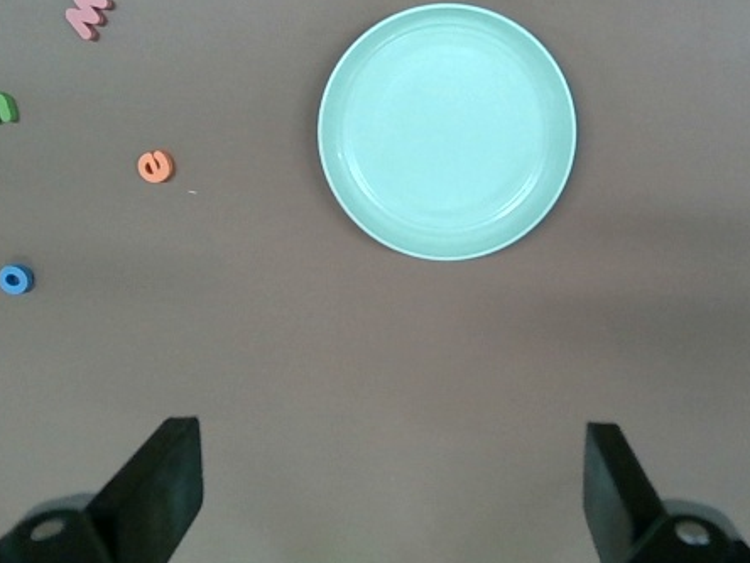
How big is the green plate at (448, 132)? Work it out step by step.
Actual size ≈ 19.9 cm
Edge pixels: (318, 132), (576, 132)
Apparent size = 576 − 318 = 258 px
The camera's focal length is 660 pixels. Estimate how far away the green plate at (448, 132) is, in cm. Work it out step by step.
Depth = focal length × actual size / apparent size = 660 × 19.9 / 258 = 50.9 cm
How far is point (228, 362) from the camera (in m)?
0.572
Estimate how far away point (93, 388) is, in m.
0.577
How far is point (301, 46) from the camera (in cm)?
51.2
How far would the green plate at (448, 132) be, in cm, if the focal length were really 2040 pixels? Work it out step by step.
Depth = focal length × actual size / apparent size = 2040 × 19.9 / 258 = 157.3 cm
